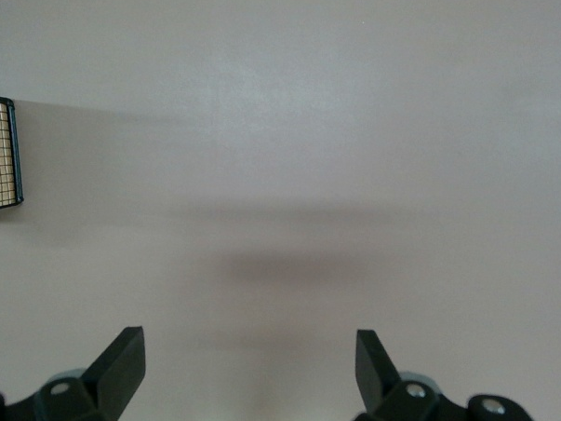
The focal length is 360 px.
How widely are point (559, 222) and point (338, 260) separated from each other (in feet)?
1.16

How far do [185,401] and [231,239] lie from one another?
0.30m

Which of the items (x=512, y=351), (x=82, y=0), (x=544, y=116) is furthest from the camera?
(x=512, y=351)

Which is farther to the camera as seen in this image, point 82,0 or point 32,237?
point 32,237

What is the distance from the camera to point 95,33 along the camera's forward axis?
1.659 feet

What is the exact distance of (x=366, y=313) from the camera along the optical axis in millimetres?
586

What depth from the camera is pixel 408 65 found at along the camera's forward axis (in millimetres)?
519

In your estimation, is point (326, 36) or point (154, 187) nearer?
point (326, 36)

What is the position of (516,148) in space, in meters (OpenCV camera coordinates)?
(0.358, -0.094, 0.542)

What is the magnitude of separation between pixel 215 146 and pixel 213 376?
38.0 centimetres

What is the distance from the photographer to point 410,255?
57.0 cm

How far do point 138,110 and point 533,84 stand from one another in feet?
1.91

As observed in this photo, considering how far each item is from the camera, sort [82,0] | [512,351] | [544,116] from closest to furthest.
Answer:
[82,0] → [544,116] → [512,351]

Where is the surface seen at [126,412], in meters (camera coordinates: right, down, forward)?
(-0.265, 0.346, 0.613)

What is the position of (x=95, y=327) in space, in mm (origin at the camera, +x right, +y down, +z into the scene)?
(-303, 192, 585)

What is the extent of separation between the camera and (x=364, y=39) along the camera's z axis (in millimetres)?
512

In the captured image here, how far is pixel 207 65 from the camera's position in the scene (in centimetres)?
51.5

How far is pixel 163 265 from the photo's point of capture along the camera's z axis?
0.57 metres

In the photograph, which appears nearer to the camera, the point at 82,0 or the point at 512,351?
the point at 82,0

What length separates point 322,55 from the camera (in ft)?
1.69

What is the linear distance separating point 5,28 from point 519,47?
2.420 feet

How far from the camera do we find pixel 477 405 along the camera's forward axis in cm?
9.8

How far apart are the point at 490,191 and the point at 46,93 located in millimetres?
684
